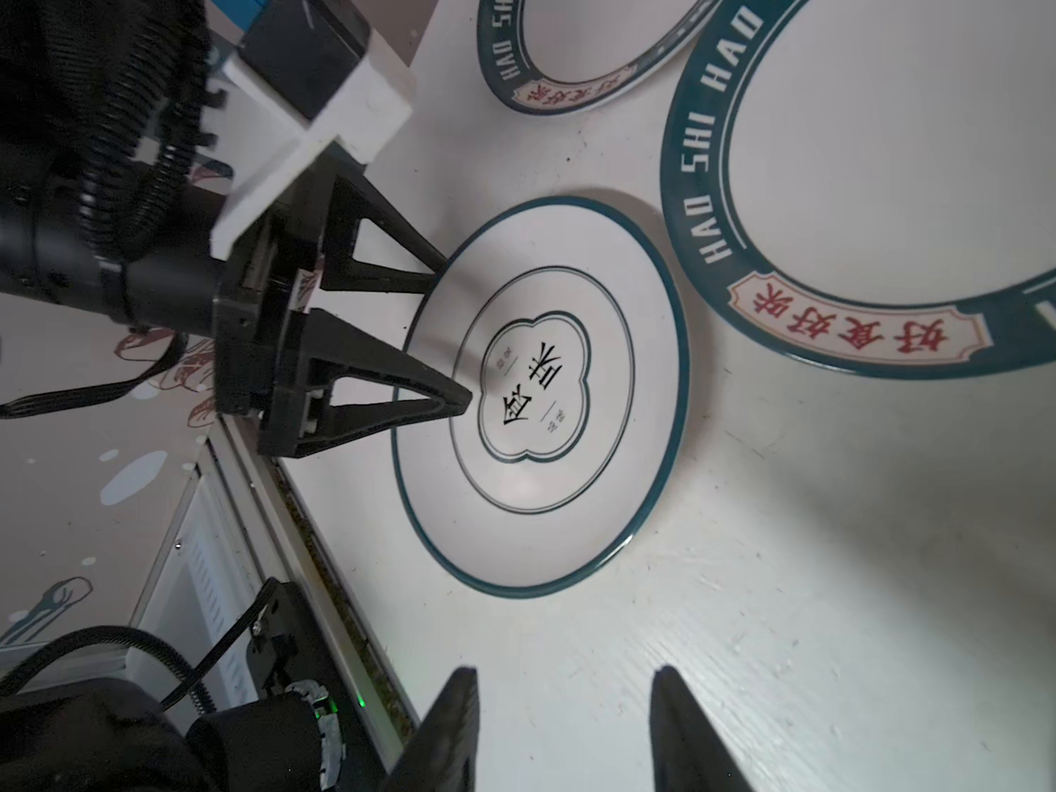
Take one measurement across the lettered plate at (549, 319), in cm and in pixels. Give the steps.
Actual size ≈ 17.4 cm
Edge pixels: (514, 596), (571, 197)
Size in the image = √((571 - 514)² + (596 - 197)²) = 403 px
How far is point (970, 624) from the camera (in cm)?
13.9
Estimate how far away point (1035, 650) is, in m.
0.131
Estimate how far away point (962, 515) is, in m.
0.143
